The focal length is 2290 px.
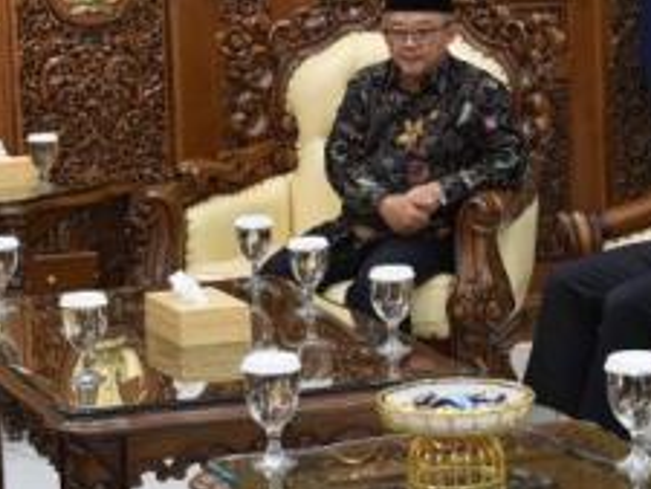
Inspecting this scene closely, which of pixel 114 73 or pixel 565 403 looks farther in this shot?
pixel 114 73

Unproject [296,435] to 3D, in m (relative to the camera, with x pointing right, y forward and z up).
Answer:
(-0.05, 3.84, -0.32)

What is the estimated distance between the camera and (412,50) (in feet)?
17.2

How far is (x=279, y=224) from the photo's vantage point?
558cm

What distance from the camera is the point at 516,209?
5177 millimetres

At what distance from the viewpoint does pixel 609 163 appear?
21.8 feet

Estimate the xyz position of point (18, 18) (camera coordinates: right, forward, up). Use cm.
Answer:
(-83, 619, 61)

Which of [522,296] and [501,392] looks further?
[522,296]

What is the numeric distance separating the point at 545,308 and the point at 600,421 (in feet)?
1.13

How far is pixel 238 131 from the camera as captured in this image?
559 centimetres

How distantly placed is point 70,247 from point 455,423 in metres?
3.21

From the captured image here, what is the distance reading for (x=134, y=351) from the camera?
423 cm

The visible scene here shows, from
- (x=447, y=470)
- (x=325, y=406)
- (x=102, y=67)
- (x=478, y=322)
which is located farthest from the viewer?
(x=102, y=67)

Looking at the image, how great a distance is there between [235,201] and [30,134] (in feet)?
3.04

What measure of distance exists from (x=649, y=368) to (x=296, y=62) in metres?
2.59

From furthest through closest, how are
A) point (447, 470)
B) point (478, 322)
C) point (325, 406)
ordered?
point (478, 322)
point (325, 406)
point (447, 470)

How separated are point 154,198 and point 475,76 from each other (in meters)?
0.80

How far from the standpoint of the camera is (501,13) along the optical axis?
563cm

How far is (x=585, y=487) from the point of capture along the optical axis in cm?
321

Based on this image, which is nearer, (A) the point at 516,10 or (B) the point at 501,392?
(B) the point at 501,392

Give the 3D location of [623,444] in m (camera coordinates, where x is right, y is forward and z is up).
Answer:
(0.44, 3.41, -0.30)

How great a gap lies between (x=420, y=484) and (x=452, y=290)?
1.91 m

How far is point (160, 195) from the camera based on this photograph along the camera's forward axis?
5376 mm
